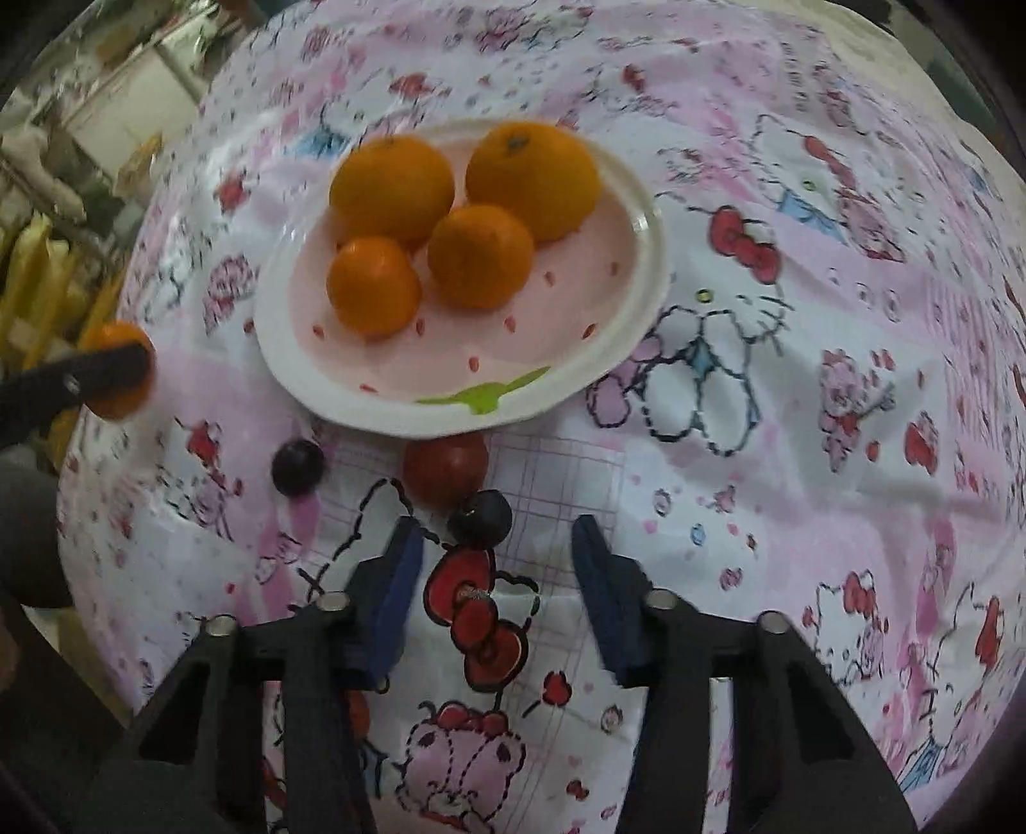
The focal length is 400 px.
1. Which is nearer to the camera, would you say: the plate at 457,372 or the red fruit at 443,470?
red fruit
2. What does the red fruit at 443,470 measure across (centimeters)? No need to be exact. Leave out the unit.
3
